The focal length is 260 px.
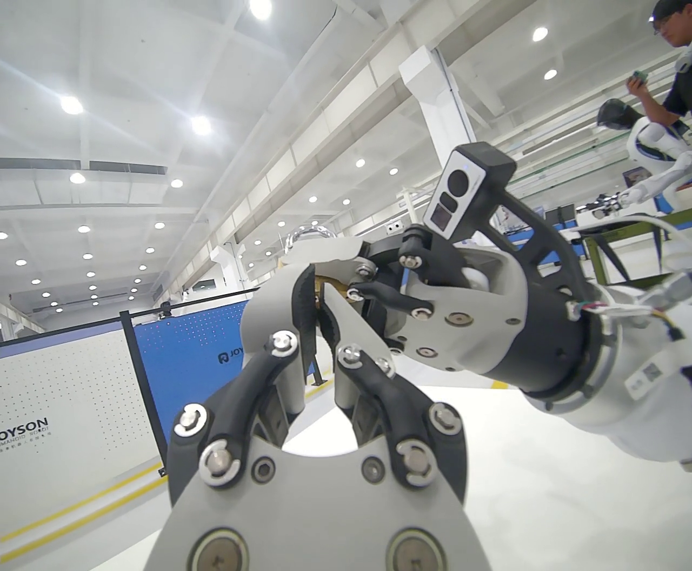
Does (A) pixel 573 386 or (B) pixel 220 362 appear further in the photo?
(B) pixel 220 362

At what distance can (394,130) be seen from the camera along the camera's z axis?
25.759ft

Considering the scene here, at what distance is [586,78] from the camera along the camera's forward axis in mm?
6158

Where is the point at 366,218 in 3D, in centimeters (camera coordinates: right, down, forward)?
(158.6, -281.0, 1039.0)

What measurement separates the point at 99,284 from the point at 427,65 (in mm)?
15014

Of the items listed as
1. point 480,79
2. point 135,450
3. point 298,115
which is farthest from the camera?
point 298,115

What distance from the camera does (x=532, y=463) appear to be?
300 mm

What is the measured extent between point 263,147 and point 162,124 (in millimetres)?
3309

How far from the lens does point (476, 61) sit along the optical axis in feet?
19.51

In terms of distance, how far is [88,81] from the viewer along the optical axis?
522.7 centimetres

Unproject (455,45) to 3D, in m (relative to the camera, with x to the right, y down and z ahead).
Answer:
(2.973, -5.626, 5.582)

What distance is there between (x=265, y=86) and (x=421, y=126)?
4911 millimetres

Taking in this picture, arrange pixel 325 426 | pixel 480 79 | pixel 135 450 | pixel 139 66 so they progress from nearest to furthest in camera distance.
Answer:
pixel 325 426 < pixel 135 450 < pixel 139 66 < pixel 480 79

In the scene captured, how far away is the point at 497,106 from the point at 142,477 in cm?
1088.4

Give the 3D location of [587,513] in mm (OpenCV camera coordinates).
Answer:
(253, 219, 217)

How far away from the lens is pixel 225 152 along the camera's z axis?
9.46m

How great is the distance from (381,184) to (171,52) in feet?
23.77

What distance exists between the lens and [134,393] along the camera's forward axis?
5.652ft

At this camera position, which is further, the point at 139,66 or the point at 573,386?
the point at 139,66

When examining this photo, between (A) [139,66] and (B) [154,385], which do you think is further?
(A) [139,66]

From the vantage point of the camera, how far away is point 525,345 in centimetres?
12.1

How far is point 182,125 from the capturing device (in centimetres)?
759.3

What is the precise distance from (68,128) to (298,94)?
20.656ft
